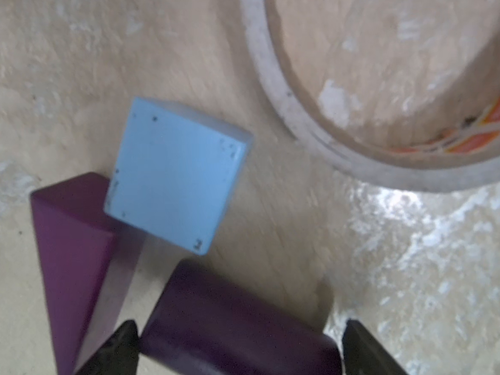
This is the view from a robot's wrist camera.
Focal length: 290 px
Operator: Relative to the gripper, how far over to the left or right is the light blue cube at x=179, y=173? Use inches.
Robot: left: 0.7
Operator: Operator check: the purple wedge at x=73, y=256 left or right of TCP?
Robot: left
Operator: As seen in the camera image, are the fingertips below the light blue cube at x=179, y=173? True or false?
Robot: true
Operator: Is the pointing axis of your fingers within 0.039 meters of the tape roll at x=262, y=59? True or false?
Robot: false
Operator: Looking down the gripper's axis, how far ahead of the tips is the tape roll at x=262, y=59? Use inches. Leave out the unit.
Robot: 0.5
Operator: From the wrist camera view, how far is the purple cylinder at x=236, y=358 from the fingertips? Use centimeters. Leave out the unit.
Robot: 0.8
